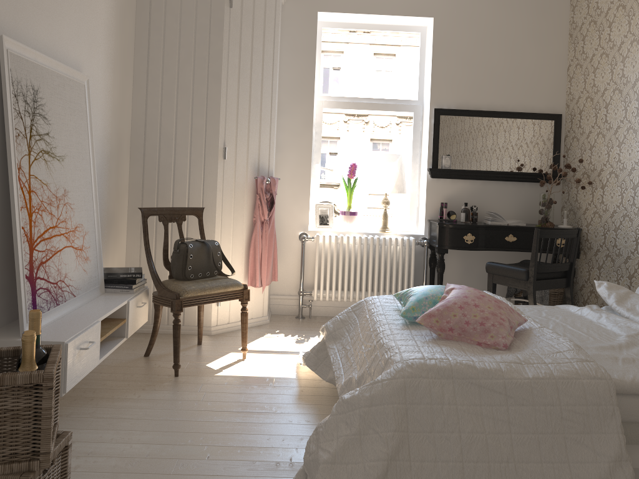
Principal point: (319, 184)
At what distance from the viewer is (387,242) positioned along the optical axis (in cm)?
438

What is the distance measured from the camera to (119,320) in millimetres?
2781

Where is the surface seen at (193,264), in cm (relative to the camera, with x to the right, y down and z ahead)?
(-73, 47, 321)

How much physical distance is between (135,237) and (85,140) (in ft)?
3.64

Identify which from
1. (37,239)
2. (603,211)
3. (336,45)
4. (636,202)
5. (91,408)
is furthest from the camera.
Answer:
(336,45)

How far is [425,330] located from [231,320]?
2052mm

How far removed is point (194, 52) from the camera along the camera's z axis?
382cm

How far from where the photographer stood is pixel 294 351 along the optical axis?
3.53m

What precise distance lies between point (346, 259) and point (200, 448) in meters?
2.28

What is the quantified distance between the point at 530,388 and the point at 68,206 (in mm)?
2116

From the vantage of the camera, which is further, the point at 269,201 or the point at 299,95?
the point at 299,95

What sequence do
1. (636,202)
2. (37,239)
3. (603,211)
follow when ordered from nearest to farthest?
(37,239) < (636,202) < (603,211)

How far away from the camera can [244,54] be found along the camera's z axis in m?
3.96

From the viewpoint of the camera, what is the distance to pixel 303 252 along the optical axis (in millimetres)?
4379

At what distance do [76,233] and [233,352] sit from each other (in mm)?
1296

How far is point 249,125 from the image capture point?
401 cm

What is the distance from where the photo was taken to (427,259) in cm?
441

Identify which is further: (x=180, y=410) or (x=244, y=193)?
(x=244, y=193)

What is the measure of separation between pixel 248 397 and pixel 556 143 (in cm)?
323

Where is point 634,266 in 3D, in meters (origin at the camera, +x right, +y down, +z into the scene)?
(2.01, 0.53, 3.51)

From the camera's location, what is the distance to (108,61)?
10.9 ft

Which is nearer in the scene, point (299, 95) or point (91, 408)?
point (91, 408)

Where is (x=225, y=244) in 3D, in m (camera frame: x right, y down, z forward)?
(-0.66, 0.42, 3.89)
